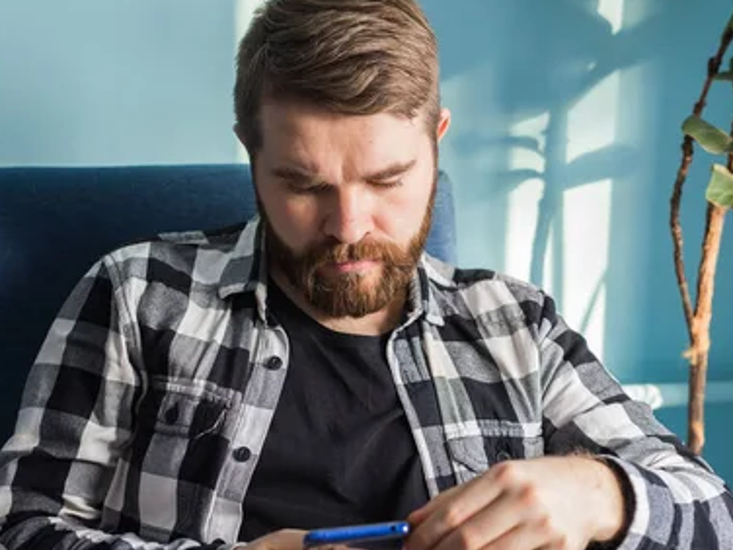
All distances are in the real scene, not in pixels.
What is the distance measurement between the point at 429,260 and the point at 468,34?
1.41 ft

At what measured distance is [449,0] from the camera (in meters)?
1.58

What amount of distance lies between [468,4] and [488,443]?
2.18 feet

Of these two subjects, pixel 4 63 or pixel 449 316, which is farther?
pixel 4 63

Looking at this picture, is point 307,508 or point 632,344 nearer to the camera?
point 307,508

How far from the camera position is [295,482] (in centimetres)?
115

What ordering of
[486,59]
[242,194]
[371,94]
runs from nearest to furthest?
[371,94] < [242,194] < [486,59]

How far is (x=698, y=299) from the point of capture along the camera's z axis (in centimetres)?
152

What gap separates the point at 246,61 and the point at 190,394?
13.1 inches

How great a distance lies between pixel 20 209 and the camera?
4.22 feet

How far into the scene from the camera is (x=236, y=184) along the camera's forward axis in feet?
4.48

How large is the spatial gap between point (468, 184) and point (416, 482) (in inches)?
23.4

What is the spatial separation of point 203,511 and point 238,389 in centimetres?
12

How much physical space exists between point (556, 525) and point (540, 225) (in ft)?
2.56

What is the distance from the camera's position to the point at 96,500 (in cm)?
117

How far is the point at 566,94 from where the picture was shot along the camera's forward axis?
163 centimetres

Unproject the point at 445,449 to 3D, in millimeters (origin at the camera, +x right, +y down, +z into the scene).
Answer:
(80, 176, 1181)

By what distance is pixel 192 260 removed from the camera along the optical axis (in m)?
1.23

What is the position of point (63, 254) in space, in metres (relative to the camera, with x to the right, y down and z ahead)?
(-0.33, -0.02, 1.30)

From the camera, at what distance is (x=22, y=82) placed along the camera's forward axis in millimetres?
1503

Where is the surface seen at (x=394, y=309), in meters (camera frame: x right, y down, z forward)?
(0.03, 0.04, 1.25)

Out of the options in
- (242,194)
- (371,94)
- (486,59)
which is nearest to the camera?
(371,94)

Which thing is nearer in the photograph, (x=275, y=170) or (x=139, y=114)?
(x=275, y=170)
